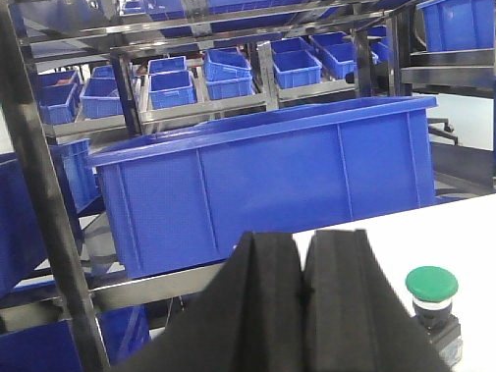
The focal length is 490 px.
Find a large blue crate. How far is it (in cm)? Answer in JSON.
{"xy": [266, 177], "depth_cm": 64.9}
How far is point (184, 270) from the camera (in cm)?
65.5
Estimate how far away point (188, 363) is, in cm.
6.8
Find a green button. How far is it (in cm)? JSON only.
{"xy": [432, 303], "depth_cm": 33.4}
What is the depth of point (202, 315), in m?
0.081
